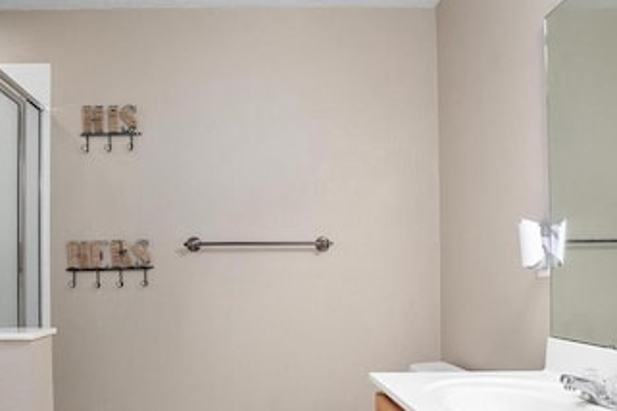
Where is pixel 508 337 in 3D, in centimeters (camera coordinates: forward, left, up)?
(194, -72, -50)

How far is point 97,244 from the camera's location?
244 cm

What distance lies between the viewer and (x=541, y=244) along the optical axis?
168 cm

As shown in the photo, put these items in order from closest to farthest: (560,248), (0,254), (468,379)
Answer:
1. (468,379)
2. (560,248)
3. (0,254)

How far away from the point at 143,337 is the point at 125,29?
1.53 m

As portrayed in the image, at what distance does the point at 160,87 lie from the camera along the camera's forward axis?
2.62m

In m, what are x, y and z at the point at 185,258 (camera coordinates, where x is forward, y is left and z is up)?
(2.51, 0.62, -0.27)

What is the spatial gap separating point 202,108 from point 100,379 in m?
1.44

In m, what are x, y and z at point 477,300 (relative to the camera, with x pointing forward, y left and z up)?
(2.21, -0.69, -0.41)

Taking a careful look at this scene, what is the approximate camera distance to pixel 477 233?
2249mm

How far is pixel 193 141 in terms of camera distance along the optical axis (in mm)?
2599

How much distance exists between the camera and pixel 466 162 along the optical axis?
240 cm

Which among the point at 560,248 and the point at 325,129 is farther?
the point at 325,129

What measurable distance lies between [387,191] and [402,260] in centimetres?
35

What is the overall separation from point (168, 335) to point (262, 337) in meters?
0.47

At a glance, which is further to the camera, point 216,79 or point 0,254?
point 216,79

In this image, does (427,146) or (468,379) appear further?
(427,146)

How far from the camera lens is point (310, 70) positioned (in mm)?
2720

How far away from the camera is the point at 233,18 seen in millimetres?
2717

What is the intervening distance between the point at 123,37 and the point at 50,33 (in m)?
0.37

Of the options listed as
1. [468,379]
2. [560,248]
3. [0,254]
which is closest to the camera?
[468,379]

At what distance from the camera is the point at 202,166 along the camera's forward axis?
8.48 feet

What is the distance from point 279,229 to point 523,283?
3.76 ft
